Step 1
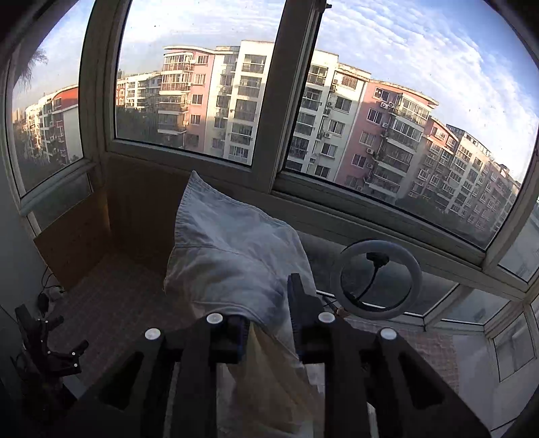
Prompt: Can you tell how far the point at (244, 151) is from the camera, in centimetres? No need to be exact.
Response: 49 cm

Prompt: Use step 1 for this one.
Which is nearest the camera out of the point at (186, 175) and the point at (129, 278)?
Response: The point at (186, 175)

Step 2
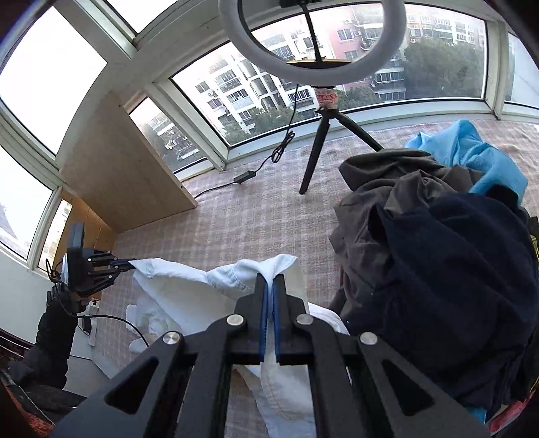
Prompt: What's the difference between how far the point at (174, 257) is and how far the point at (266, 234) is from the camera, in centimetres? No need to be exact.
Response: 9 cm

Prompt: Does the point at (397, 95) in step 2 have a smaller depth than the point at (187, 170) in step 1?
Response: Yes

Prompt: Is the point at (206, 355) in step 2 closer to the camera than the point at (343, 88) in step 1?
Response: Yes

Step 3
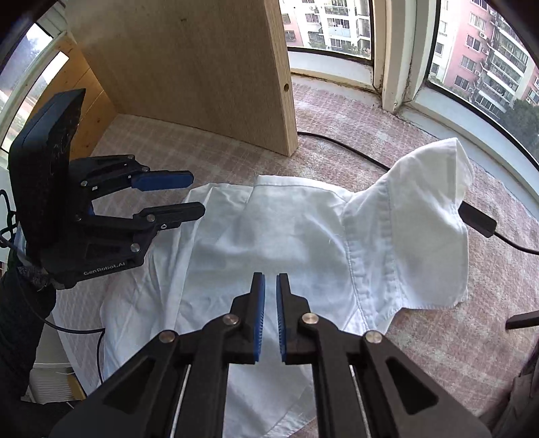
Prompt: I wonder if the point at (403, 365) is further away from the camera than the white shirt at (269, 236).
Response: No

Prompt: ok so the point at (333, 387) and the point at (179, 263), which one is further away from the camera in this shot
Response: The point at (179, 263)

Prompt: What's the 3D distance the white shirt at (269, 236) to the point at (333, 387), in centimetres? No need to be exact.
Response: 11 cm

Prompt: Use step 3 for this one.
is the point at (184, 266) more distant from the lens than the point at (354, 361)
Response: Yes

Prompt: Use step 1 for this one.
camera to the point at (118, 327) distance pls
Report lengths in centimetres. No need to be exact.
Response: 49 cm

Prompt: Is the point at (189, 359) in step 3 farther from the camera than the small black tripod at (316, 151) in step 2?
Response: No

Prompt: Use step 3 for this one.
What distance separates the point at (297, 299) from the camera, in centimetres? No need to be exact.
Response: 9 cm

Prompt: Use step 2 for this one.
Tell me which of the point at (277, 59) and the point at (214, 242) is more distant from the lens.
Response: The point at (214, 242)

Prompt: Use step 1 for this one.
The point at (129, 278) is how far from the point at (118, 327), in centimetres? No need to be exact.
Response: 22 cm

